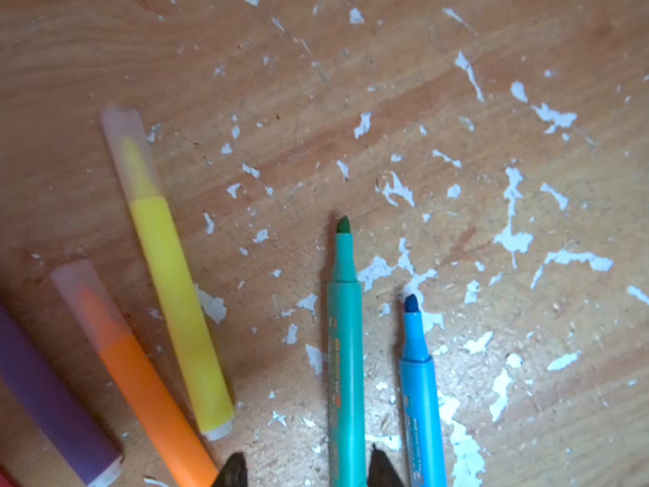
Tell me the width of the yellow pen seen at x=212, y=405 in the real world. Answer in a sentence.

It's about 0.015 m across.

How much is the distance from the yellow pen seen at x=212, y=405 to the green pen seen at x=344, y=304? Answer in a sentence.

I get 0.068 m.

What would a ruler say the yellow pen seen at x=212, y=405 is, lengthwise? Tell me briefly.

Maybe 0.136 m.

If I'm looking through this camera, how far away is the yellow pen seen at x=212, y=405? Tell me briefly.

Close to 0.140 m.

